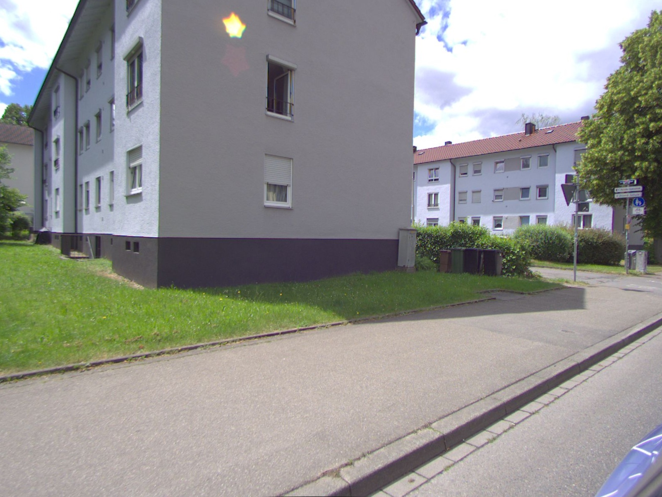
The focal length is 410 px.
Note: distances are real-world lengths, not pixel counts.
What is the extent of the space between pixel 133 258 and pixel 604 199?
3142 cm

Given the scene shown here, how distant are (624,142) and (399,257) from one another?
21672 mm

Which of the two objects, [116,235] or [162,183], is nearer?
[162,183]

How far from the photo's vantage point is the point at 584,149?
33.6m

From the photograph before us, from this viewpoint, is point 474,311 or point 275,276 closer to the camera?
point 474,311

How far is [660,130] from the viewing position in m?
27.2

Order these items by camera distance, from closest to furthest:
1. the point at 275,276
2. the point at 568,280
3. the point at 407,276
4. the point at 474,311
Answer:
the point at 474,311 < the point at 275,276 < the point at 407,276 < the point at 568,280

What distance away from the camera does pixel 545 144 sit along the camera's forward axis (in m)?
36.3

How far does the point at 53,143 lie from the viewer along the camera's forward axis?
22.4 meters

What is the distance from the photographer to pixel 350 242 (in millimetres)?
13519

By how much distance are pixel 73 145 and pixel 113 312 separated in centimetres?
1788

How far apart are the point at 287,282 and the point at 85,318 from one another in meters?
5.48

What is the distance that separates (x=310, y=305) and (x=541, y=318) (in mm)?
4145

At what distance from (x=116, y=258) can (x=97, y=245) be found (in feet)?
20.4

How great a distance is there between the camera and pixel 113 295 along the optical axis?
779 centimetres

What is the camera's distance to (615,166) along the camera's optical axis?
88.4 ft

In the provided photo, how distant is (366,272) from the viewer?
14.1 meters

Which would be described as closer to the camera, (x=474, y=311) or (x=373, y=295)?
(x=474, y=311)

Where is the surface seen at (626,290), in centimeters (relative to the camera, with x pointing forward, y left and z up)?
(1254, -876, -121)

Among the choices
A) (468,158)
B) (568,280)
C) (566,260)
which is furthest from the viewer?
(468,158)

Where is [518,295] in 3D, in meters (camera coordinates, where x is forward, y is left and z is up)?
(10.35, -4.62, -1.13)

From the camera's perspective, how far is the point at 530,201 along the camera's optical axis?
37392 millimetres

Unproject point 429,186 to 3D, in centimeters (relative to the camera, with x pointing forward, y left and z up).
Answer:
(4456, -1060, 641)
